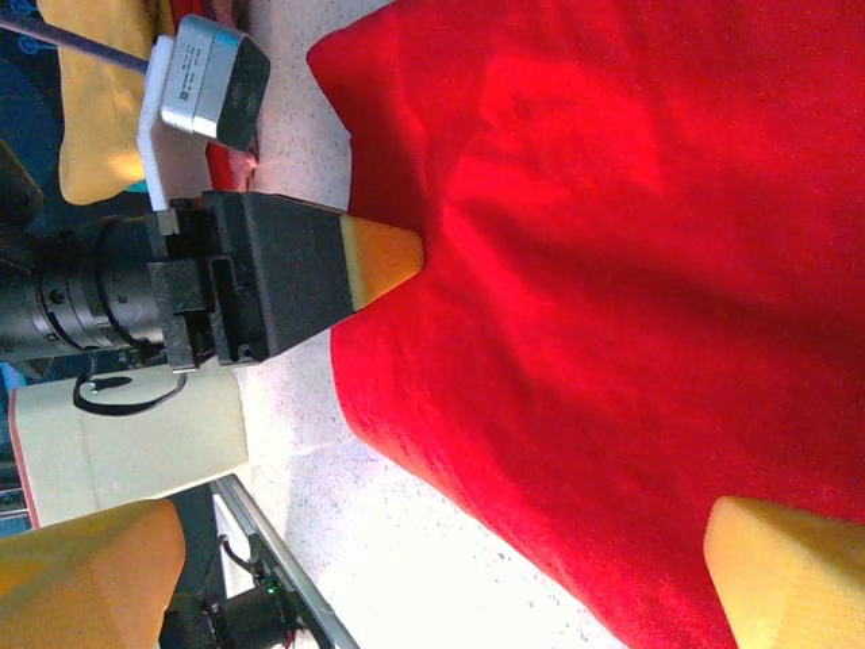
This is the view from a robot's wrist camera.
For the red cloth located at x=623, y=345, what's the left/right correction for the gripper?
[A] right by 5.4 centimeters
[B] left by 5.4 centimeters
A
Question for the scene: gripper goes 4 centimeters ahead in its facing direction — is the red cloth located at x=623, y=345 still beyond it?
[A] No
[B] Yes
B
